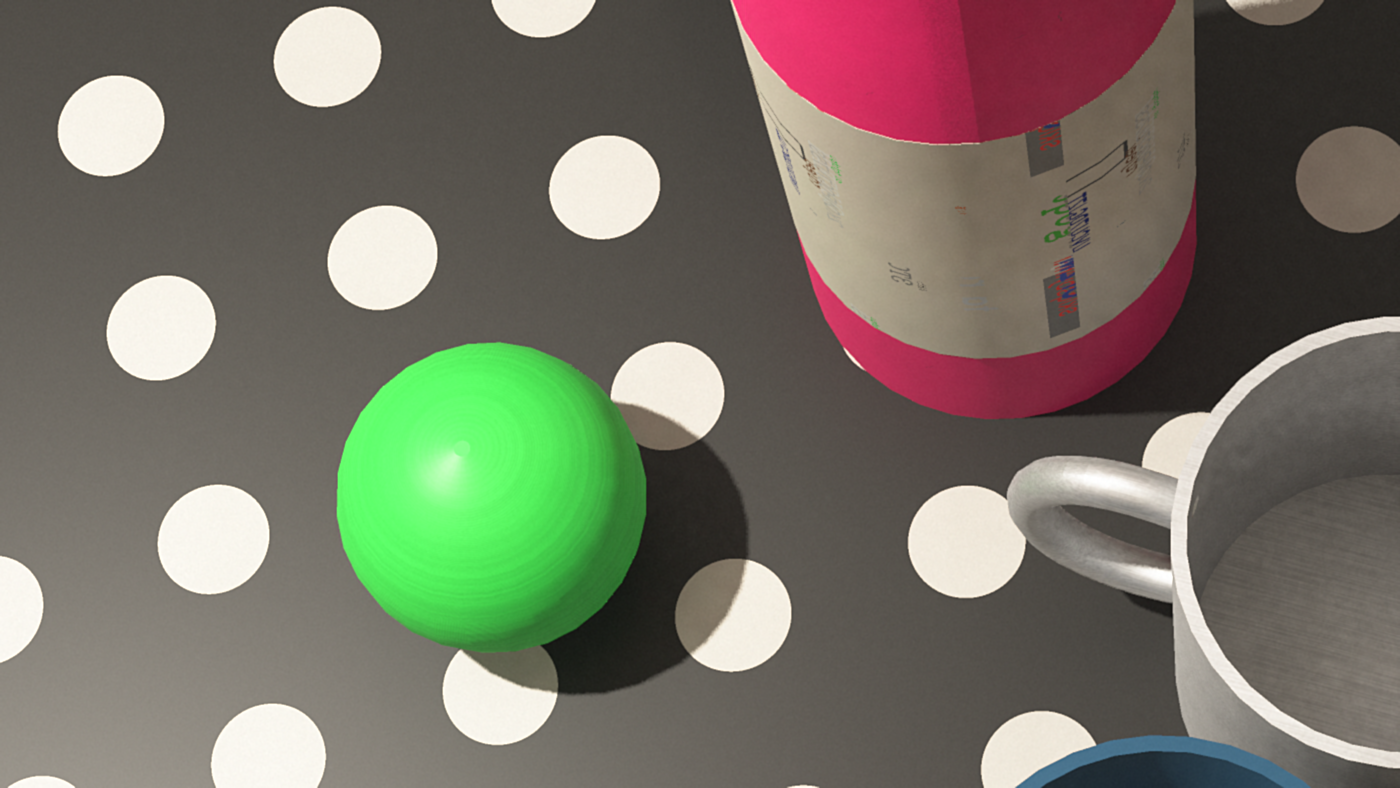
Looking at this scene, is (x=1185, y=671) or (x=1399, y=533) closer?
(x=1185, y=671)

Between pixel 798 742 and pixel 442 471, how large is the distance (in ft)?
0.339

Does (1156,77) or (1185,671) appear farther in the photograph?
(1185,671)

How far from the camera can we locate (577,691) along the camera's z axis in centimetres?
81.2

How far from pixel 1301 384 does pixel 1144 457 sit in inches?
3.30

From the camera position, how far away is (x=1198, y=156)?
0.835 meters

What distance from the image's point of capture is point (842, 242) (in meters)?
0.749

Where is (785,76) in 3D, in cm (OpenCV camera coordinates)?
(1.6, -5.9, 68.0)

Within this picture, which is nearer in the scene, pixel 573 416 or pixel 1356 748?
pixel 1356 748

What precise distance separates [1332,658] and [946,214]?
0.150 metres

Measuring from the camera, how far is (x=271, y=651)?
825 mm

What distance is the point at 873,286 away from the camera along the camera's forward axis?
0.762 meters

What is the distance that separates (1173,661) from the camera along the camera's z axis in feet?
2.615

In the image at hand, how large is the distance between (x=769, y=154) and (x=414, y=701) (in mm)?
150

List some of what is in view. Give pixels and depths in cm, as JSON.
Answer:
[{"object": "mug", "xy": [1267, 555], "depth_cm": 79.8}]

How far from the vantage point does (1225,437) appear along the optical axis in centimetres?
72.6

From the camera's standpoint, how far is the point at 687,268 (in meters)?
0.842

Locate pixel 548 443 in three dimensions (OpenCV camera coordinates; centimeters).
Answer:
(-3.1, 1.0, 76.6)
